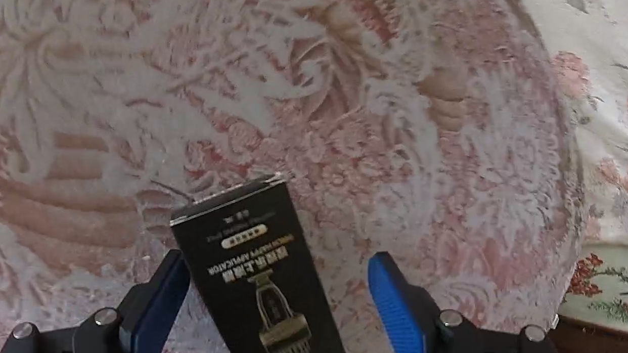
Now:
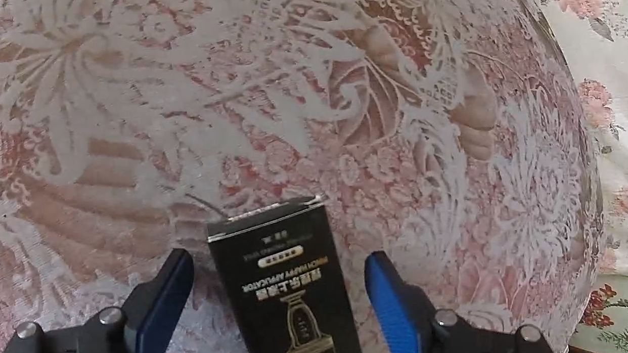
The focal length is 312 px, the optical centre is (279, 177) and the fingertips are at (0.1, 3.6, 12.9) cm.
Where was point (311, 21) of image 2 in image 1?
[270, 1]
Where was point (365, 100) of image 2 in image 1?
[328, 75]
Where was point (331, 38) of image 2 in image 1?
[291, 16]
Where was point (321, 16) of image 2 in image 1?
out of view
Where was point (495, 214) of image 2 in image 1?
[471, 185]
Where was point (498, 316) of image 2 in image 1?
[482, 288]
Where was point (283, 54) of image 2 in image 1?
[242, 34]
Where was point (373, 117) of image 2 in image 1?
[338, 92]
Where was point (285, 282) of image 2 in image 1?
[250, 262]
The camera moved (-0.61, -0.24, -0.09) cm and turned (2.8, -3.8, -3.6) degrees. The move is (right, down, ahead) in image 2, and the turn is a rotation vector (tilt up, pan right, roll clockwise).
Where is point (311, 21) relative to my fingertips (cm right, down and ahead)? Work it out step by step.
In image 1: (270, 1)
Lens distortion: too large to triangulate
Depth by eye ≈ 14.0 cm
Right of the camera ≈ 1.6 cm
Down from the camera ≈ -7.6 cm
From the fingertips = (right, down, depth) − fingertips = (1.6, -7.6, 14.0) − (0.1, 3.6, 12.9) = (1.5, -11.2, 1.1) cm
Between the fingers? no
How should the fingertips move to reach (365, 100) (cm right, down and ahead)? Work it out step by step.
In image 1: (328, 75)
Lens distortion: too large to triangulate
Depth by eye ≈ 14.6 cm
Right of the camera ≈ 4.2 cm
Down from the camera ≈ -3.8 cm
From the fingertips = (right, down, depth) − fingertips = (4.2, -3.8, 14.6) − (0.1, 3.6, 12.9) = (4.1, -7.4, 1.7) cm
Between the fingers? no
